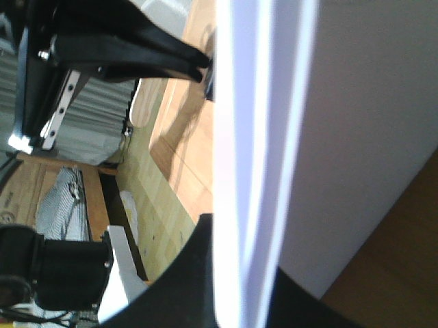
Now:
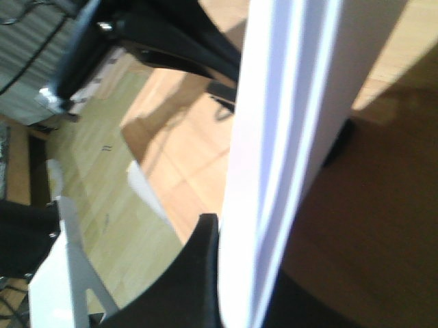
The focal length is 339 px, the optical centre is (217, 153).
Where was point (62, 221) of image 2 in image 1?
[113, 250]
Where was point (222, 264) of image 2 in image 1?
moved
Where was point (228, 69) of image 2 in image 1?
[178, 65]
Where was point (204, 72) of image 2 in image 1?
[164, 73]
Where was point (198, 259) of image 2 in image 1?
on the gripper
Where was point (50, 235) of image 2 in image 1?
[105, 265]
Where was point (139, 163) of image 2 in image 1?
[168, 180]
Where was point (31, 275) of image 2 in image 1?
[97, 305]
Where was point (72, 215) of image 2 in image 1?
[124, 243]
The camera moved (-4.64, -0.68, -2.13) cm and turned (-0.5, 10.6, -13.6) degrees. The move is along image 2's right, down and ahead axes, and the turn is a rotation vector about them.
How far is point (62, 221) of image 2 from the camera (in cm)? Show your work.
Same point in image 1: (113, 250)
Lens distortion: small
Corrected for the turn = (113, 250) rotated by (0.5, -10.6, 13.6) degrees = (18, 218)
Parallax in x = 18 - 62 = -44 px
Pixels from centre = 18 - 217 = -199 px
Depth = (focal length × move right - pixels from centre × move ahead) / parallax = (339 × (-4.64) - (-199) × (-2.13)) / (-44) = (-1572.96 - 423.87) / (-44) = -1996.83 / (-44) = 45.4 cm
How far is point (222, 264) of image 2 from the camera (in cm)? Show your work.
Same point in image 1: it moved, so can't triangulate
Estimated depth ≈ 8.4 cm
